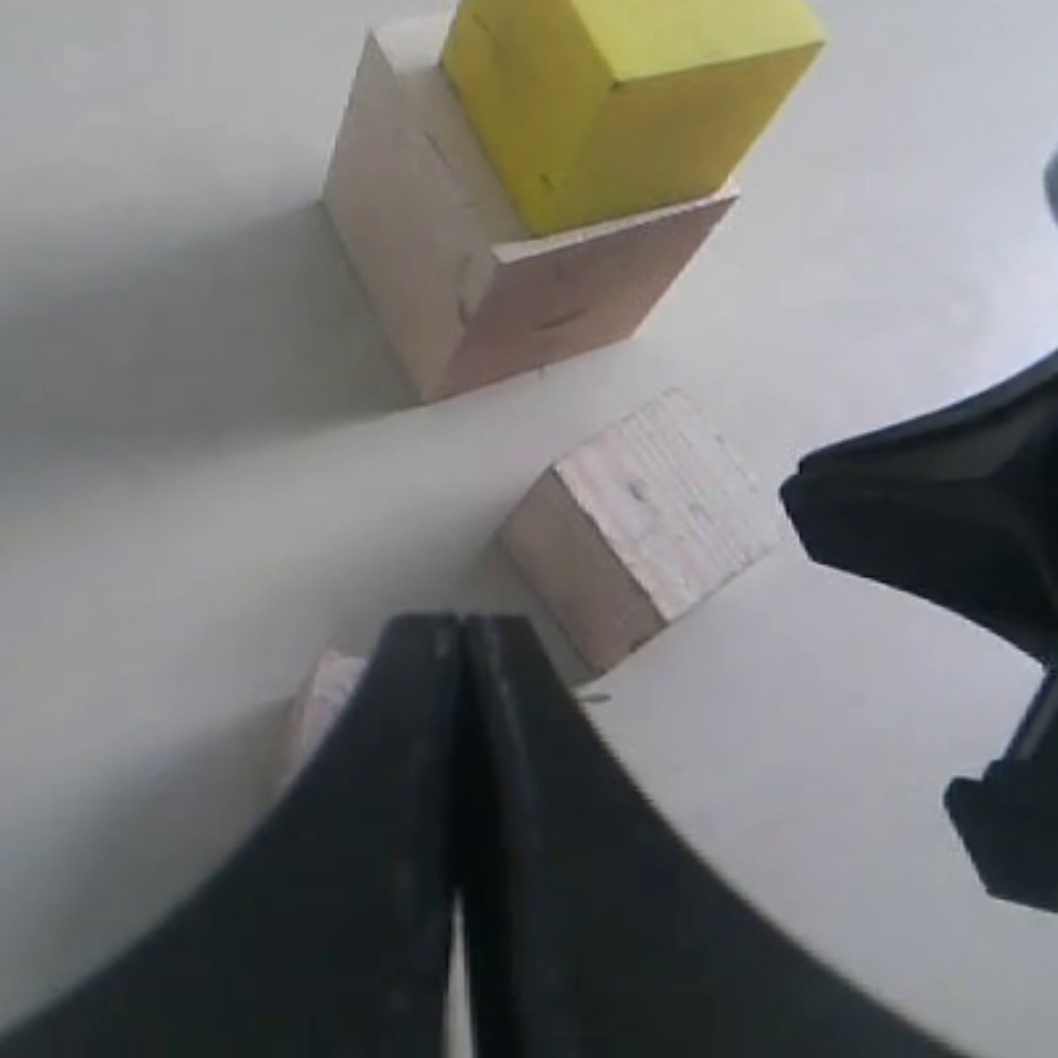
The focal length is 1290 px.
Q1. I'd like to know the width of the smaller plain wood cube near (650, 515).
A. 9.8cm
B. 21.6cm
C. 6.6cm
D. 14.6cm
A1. C

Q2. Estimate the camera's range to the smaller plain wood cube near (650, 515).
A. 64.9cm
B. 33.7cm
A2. B

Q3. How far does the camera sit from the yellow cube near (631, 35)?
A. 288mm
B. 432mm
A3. A

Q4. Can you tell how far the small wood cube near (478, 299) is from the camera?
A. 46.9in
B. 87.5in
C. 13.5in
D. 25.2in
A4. C

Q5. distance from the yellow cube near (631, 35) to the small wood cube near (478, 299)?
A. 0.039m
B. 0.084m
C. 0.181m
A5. B

